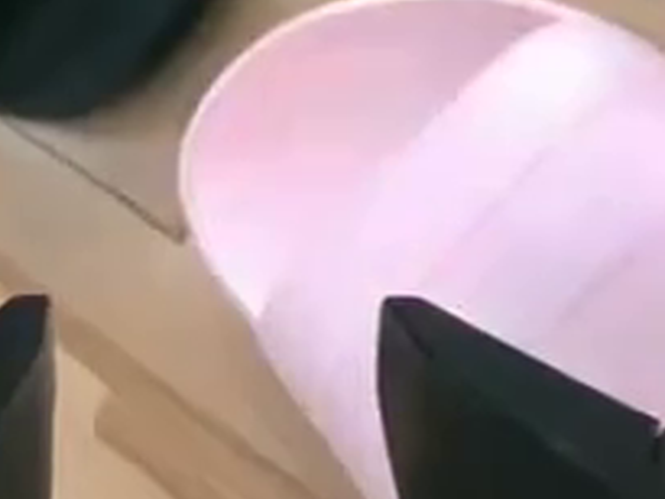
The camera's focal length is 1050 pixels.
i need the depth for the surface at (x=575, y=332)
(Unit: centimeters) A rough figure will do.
18 centimeters
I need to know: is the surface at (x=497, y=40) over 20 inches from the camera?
No
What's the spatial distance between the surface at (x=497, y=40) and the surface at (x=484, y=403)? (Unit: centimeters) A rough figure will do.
15 centimeters
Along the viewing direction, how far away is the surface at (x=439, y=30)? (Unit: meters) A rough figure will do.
0.23 meters
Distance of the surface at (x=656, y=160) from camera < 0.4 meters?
Yes
